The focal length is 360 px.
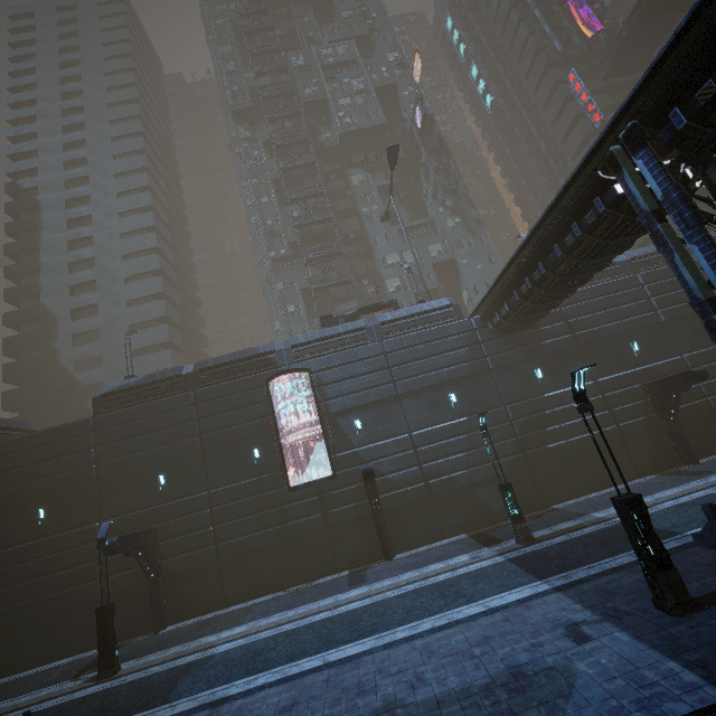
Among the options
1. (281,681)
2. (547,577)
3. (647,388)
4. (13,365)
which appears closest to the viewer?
(281,681)

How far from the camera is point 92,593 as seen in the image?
18.7 m

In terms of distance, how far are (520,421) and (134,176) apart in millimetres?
50993

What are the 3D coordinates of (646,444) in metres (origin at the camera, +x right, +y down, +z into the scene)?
(17.00, 5.12, 21.12)

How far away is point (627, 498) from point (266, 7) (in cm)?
6916

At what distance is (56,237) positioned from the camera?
41.6m

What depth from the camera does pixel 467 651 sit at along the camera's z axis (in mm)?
8781

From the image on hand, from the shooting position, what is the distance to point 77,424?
837 inches

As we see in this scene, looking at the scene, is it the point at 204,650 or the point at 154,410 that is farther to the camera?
the point at 154,410

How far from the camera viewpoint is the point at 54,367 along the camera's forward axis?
37031mm

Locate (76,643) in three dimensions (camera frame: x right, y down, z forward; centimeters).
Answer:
(-1432, 1455, 1822)

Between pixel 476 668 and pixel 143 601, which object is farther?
pixel 143 601

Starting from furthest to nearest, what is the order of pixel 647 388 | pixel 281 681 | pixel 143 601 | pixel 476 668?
pixel 647 388 > pixel 143 601 > pixel 281 681 > pixel 476 668

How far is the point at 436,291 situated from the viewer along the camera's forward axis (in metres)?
40.9

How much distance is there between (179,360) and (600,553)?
128ft

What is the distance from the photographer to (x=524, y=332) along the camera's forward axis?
23.0 m

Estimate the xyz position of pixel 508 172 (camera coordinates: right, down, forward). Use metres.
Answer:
(23.54, -28.96, 56.00)

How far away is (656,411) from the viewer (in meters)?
21.4

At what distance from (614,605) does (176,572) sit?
19.6 meters

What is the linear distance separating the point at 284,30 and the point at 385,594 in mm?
69365

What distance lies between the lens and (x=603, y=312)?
23.4 meters

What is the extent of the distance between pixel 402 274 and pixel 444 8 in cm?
6119
